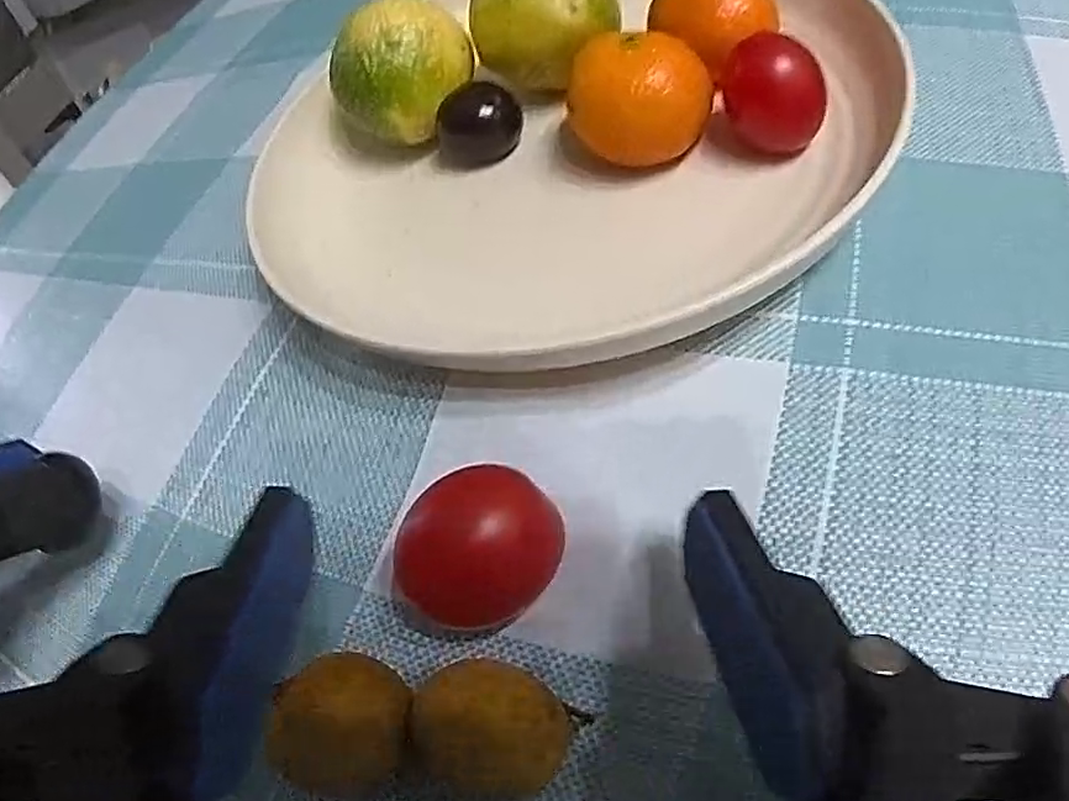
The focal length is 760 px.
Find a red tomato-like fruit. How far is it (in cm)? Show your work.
Location: (475, 558)
Endpoints: (421, 494), (531, 604)
Span in the image = √((531 − 421)² + (604 − 494)²) = 156 px
True span ≈ 2.8 cm
Distance from the camera = focal length × true span ÷ span in the image = 760 × 2.8 ÷ 156 = 13.6 cm
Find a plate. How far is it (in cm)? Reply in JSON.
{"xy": [531, 263], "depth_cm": 19.6}
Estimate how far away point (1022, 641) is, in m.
0.101
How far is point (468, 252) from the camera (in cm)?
20.7
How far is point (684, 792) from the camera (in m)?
0.107
